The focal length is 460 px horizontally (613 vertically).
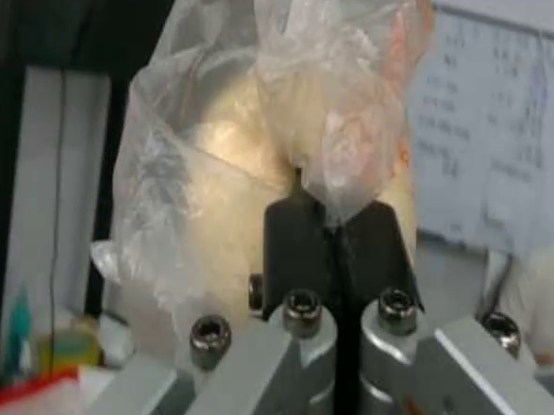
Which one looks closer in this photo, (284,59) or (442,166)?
(284,59)

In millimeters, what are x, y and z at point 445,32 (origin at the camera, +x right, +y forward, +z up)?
(953, 2560, 742)

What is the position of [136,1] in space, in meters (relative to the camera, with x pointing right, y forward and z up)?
(-0.325, 1.051, 0.358)

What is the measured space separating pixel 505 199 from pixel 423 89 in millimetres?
706

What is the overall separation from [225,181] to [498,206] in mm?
2905

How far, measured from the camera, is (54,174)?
3.851ft

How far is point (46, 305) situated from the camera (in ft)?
4.039

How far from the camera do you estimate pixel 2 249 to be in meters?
0.857

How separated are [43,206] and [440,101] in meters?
2.177

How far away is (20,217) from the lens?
41.52 inches

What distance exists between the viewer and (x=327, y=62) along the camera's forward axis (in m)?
0.125

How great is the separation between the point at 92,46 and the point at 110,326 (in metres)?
0.630

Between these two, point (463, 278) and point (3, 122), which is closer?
point (3, 122)

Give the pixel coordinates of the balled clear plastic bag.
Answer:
(279, 135)

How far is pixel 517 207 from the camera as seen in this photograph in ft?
8.898

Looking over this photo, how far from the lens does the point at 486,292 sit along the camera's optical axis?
1.924 meters

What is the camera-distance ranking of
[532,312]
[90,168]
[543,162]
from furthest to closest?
[543,162] → [532,312] → [90,168]

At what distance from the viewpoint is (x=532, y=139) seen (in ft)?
8.694
